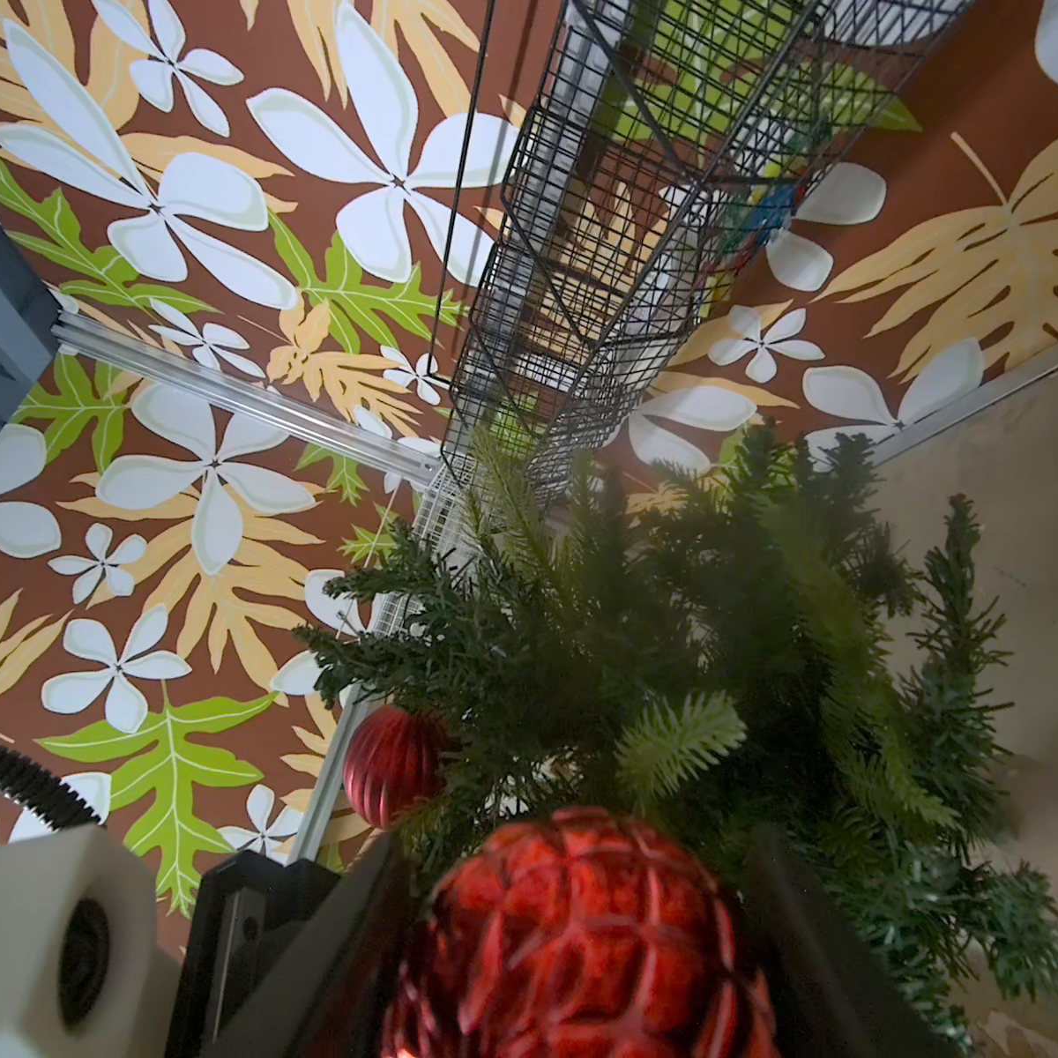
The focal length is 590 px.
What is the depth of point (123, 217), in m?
0.59
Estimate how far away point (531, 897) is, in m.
0.08
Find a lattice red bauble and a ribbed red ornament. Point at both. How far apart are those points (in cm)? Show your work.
Lattice red bauble: at (576, 953), depth ≈ 7.1 cm
Ribbed red ornament: at (393, 773), depth ≈ 27.3 cm
Difference in the image plane ≈ 10.0 cm
Depth difference = 27.3 - 7.1 = 20.2 cm
Straight-line distance = √(difference in the image plane² + depth difference²) = √(10.0² + 20.2²) = 22.5 cm
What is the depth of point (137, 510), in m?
0.79
